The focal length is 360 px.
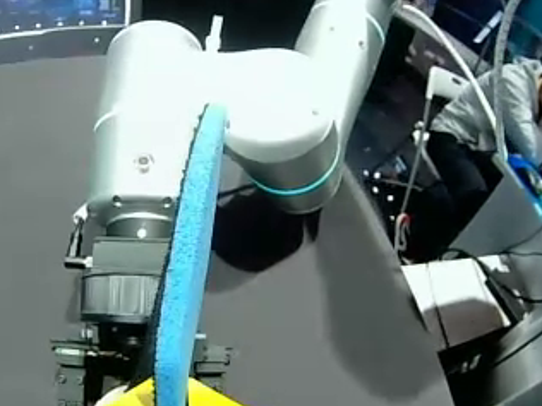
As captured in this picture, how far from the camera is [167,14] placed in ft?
6.02

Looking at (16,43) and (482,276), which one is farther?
(16,43)

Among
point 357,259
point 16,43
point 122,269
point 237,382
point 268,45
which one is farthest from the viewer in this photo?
point 16,43

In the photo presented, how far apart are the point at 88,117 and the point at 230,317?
15.82 inches

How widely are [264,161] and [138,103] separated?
10.9 centimetres

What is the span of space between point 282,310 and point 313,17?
336 millimetres

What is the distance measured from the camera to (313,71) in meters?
0.28

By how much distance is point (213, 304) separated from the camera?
0.36 meters

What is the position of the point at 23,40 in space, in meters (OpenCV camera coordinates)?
(-2.023, -1.524, 2.394)

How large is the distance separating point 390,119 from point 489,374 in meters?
2.06

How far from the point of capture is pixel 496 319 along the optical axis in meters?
0.78

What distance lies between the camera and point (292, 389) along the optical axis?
32.1 cm

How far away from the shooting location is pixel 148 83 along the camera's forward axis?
26.9 cm

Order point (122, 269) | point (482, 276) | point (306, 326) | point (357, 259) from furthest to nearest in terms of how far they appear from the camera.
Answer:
point (482, 276)
point (357, 259)
point (306, 326)
point (122, 269)

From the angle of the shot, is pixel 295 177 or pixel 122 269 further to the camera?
pixel 295 177

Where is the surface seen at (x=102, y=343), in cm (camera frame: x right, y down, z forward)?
(-12.3, 10.4, 23.4)

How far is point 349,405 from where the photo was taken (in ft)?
1.06

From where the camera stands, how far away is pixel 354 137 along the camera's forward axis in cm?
210.6

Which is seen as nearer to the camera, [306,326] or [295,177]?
[295,177]

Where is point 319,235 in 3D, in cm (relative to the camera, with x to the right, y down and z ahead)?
(6.5, 4.1, 47.6)

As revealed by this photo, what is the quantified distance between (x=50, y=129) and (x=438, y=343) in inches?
32.85

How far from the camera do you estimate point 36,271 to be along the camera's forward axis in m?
0.32

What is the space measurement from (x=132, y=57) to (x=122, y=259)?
0.18 m
